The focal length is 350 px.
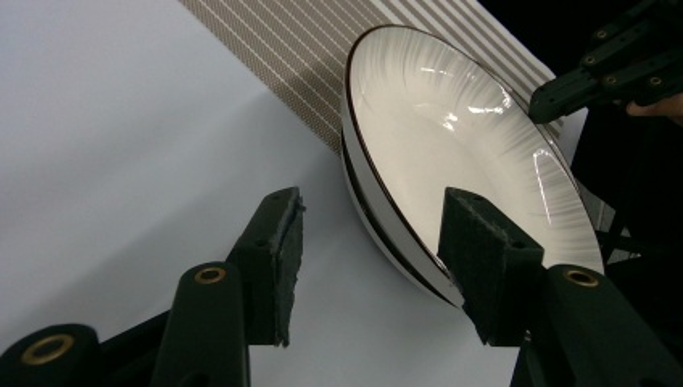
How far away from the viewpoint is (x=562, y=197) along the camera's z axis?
236 mm

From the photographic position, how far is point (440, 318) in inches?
7.77

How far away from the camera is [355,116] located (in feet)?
0.516

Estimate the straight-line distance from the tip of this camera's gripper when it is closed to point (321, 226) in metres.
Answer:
0.079

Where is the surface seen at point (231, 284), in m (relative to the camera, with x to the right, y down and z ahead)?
(-0.021, 0.017, 0.065)

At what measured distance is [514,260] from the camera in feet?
0.232

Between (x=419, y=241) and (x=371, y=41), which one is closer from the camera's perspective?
(x=419, y=241)

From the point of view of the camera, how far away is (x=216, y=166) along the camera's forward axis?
17.7 cm

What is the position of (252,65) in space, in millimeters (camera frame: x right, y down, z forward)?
(-55, -79, 214)

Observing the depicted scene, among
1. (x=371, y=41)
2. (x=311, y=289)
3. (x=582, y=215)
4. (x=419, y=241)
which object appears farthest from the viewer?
(x=582, y=215)

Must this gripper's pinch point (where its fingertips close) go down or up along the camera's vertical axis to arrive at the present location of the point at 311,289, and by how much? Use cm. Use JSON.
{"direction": "down", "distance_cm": 4.0}

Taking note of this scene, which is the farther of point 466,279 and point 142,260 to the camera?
point 142,260

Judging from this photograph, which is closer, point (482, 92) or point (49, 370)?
point (49, 370)

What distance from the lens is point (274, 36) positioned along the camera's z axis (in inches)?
9.14

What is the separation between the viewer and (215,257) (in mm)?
159

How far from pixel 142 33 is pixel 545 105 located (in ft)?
0.827

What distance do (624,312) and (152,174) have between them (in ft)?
0.566

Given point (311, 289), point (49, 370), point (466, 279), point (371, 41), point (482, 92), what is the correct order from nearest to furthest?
point (49, 370)
point (466, 279)
point (311, 289)
point (371, 41)
point (482, 92)

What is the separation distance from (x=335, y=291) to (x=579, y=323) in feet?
0.430

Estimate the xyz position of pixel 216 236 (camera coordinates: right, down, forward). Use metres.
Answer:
(-0.058, 0.020, 0.163)

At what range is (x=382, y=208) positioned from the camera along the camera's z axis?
15.5 cm

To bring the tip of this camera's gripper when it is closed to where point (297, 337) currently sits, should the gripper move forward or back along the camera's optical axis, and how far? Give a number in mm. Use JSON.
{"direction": "forward", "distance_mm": 46}

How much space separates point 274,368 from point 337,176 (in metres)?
0.106

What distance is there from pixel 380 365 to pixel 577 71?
0.230 meters

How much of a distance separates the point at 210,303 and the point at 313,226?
127mm

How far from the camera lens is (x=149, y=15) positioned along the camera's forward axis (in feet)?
0.644

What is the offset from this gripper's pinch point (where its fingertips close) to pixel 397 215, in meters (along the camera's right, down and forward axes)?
(0.014, 0.002, 0.035)
